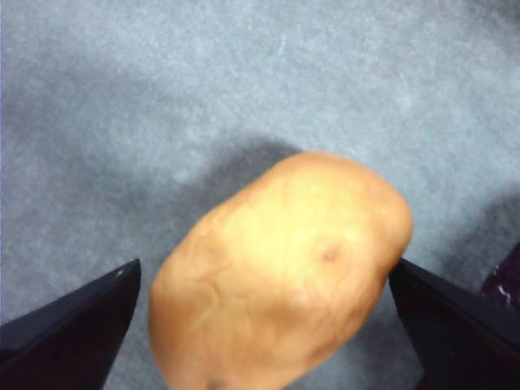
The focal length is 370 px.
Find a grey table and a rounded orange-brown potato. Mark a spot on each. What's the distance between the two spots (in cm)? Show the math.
Grey table: pixel (162, 97), depth ~ 16.8 cm
Rounded orange-brown potato: pixel (280, 268), depth ~ 10.6 cm
Difference in the image plane ~ 8.3 cm
Depth difference = 16.8 - 10.6 = 6.2 cm
Total distance = sqrt(difference in the image plane**2 + depth difference**2) = sqrt(8.3**2 + 6.2**2) = 10.4 cm
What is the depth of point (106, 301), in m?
0.107
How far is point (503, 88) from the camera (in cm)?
16.8
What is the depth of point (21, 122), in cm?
16.7
